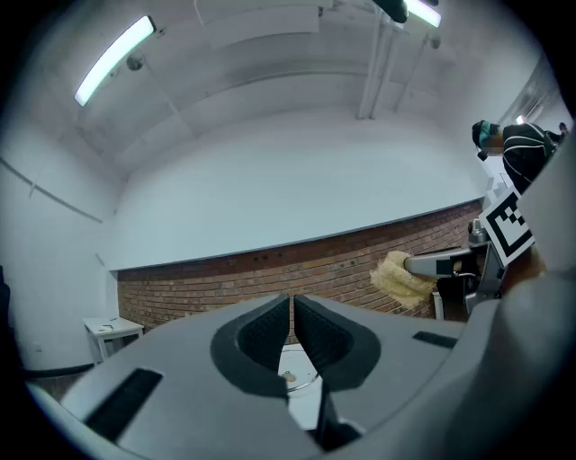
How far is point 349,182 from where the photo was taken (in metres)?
1.01

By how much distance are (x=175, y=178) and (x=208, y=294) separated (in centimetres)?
127.9

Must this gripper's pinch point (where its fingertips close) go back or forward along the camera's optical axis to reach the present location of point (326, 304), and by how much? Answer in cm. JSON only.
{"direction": "back", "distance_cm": 2.2}

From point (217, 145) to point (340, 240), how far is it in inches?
63.32

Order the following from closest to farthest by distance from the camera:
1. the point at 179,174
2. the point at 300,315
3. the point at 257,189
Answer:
the point at 300,315
the point at 257,189
the point at 179,174

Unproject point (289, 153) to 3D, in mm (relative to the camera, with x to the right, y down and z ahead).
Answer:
(-8, -694, 1145)

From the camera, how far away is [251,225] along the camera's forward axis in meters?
0.95

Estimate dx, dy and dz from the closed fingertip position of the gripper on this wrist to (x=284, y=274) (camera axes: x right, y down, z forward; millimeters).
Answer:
(-48, 283, 856)

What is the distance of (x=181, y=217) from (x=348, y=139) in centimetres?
177.2

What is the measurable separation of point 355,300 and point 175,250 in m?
1.48

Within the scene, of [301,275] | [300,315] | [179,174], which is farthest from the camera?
[179,174]

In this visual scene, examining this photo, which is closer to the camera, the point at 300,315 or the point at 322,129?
the point at 300,315

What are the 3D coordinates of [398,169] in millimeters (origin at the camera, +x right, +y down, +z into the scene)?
(1029, -570, 1033)

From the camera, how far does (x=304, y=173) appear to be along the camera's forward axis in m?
1.06

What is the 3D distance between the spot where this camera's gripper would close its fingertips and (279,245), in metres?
0.81

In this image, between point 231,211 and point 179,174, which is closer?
point 231,211

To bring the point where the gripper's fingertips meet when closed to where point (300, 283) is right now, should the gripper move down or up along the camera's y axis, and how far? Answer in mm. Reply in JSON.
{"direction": "down", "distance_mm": 342}

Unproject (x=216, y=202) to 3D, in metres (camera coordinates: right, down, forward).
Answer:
(-0.615, -0.220, 1.039)

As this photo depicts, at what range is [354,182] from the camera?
1005 mm

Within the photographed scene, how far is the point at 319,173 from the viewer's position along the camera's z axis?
1.05 metres

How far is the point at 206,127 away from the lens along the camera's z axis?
4.397ft

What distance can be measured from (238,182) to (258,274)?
0.77 metres

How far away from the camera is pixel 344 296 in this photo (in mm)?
881

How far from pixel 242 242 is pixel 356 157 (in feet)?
3.99

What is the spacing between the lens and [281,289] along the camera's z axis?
93.2cm

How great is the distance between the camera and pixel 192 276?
3.284ft

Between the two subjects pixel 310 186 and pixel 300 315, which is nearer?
pixel 300 315
